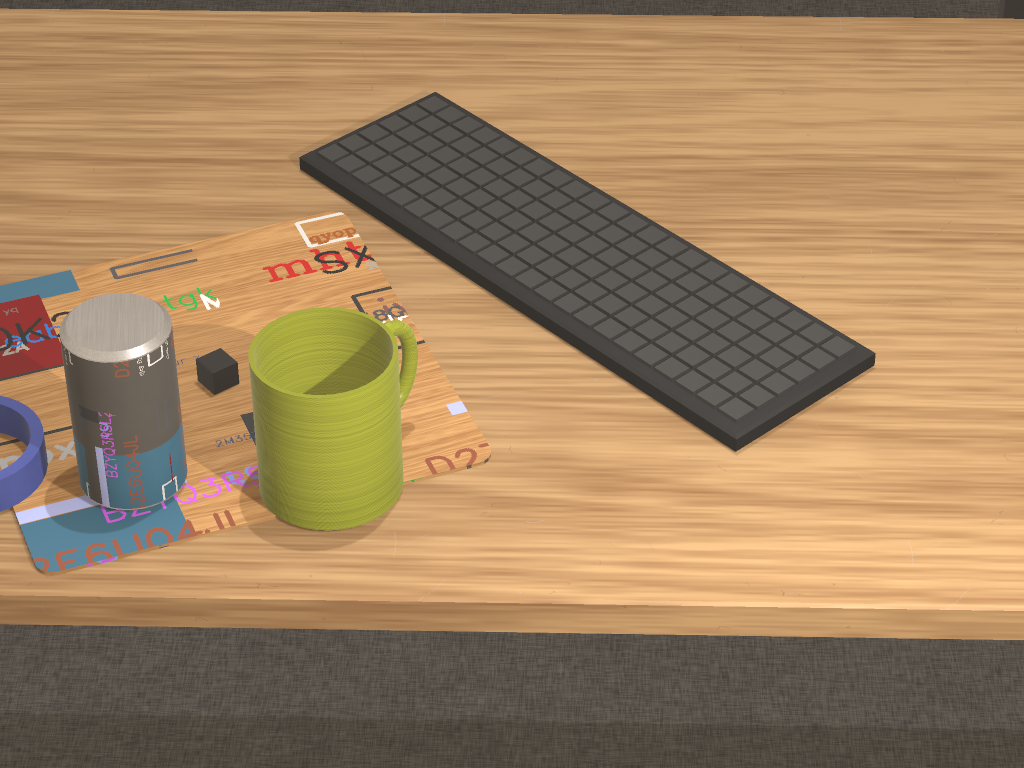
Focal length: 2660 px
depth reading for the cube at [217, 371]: 1.7 m
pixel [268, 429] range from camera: 1.6 m
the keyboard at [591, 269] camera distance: 1.8 m
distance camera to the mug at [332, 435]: 1.6 m
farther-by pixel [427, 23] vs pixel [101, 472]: 0.5 m
